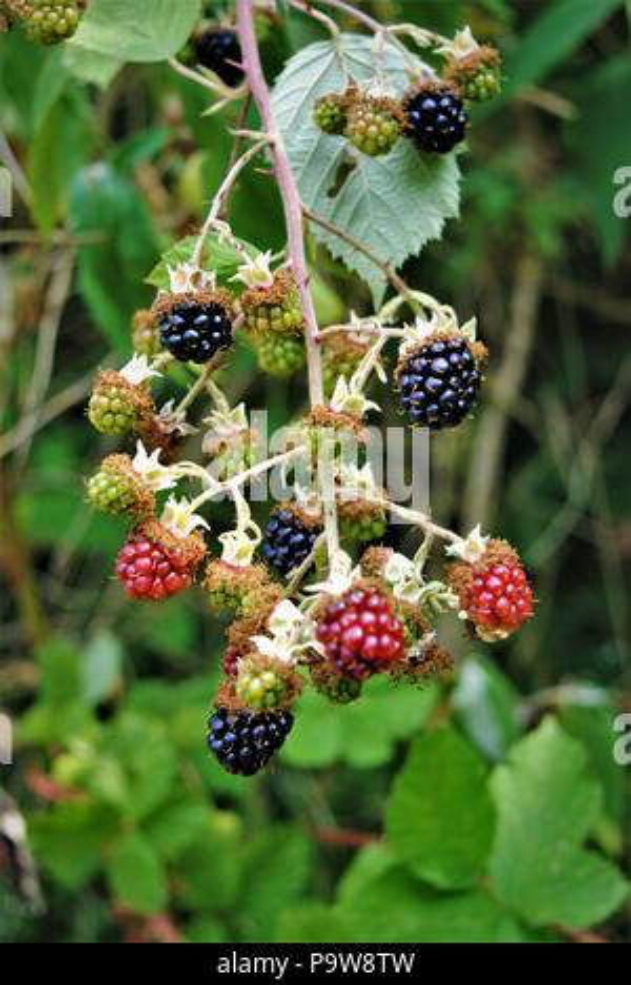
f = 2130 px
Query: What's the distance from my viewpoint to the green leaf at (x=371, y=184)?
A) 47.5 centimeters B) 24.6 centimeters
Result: A) 47.5 centimeters
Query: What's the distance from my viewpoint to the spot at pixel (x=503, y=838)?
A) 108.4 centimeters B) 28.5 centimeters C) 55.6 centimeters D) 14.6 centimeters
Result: C) 55.6 centimeters
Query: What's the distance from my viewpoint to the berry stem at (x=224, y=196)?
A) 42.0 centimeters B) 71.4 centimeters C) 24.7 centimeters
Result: A) 42.0 centimeters
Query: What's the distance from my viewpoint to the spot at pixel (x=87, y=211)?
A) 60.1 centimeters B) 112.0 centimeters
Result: A) 60.1 centimeters
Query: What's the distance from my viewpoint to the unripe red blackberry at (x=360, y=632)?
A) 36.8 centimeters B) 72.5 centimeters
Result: A) 36.8 centimeters
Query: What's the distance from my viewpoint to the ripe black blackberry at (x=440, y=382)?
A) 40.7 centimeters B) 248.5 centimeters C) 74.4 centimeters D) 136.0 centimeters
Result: A) 40.7 centimeters
